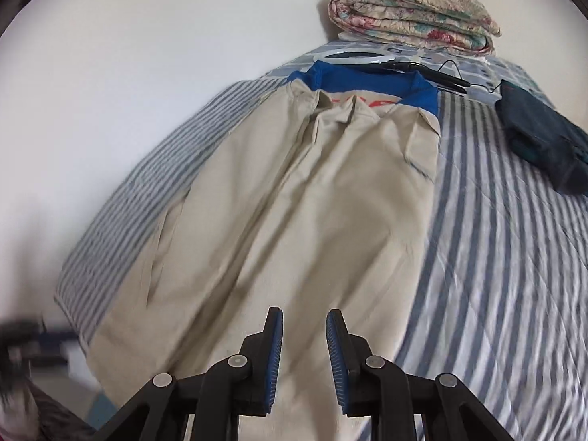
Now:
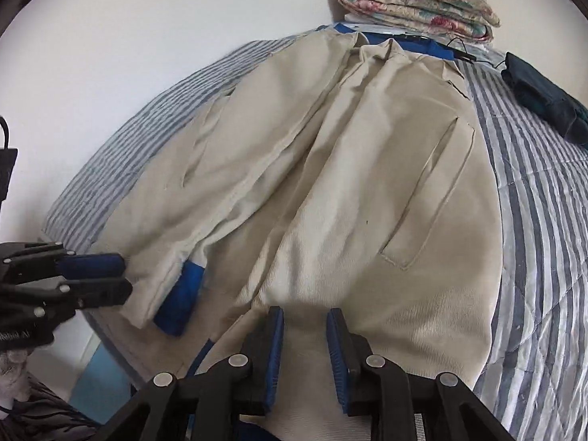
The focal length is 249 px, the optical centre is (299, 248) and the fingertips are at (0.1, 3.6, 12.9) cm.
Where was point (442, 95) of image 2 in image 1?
[392, 189]
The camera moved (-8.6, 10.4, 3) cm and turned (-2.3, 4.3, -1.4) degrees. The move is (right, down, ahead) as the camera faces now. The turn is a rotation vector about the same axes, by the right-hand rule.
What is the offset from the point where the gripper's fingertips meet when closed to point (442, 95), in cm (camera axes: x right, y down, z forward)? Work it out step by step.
Same point in image 1: (392, 189)
Lens distortion: too large to triangulate
Estimated depth ≈ 19.9 cm
Right of the camera ≈ 15.6 cm
Down from the camera ≈ -16.7 cm
Offset = (right, down, depth) - fingertips = (15.6, -16.7, 19.9) - (0.1, 3.6, 12.9) = (15.5, -20.3, 7.0) cm
Between the fingers? no
